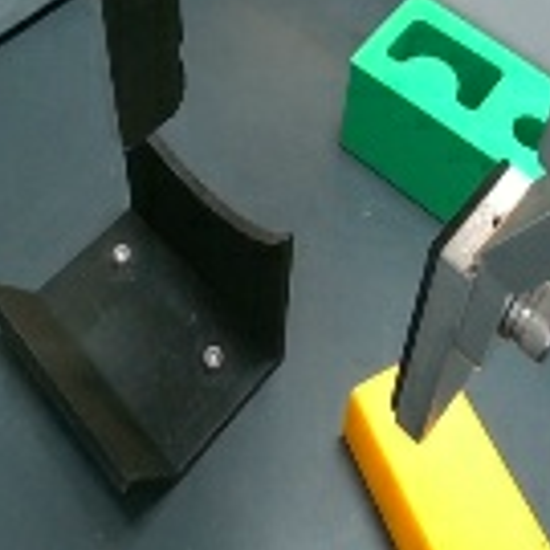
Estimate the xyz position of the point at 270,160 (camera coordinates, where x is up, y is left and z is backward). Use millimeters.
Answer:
(55, 3, -419)

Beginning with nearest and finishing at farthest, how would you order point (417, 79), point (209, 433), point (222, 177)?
point (209, 433) < point (417, 79) < point (222, 177)

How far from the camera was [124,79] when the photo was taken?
166 millimetres

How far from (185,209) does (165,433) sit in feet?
0.290

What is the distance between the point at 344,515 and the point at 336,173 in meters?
0.177

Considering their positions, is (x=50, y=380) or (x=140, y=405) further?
(x=140, y=405)

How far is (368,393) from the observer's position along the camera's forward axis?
298mm

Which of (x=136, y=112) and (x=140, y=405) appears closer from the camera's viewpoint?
(x=136, y=112)

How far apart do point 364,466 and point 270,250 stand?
0.293ft

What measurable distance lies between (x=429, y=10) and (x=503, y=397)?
0.632 ft

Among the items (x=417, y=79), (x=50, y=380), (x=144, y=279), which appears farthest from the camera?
(x=417, y=79)

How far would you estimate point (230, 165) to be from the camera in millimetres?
415

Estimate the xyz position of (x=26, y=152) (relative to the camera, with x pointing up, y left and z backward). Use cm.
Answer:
(6.0, 16.2, -41.2)

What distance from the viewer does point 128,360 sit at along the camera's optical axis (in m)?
0.330

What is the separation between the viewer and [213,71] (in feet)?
1.511

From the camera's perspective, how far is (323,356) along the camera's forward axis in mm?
345

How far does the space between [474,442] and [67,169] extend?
0.275 metres

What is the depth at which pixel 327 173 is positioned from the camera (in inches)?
16.35

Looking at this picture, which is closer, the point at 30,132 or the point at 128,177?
the point at 128,177

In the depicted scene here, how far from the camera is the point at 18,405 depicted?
321mm

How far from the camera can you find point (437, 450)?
0.934ft

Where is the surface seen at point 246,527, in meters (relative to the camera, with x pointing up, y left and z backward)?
(-0.090, 0.014, -0.295)

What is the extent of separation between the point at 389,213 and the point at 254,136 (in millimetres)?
97
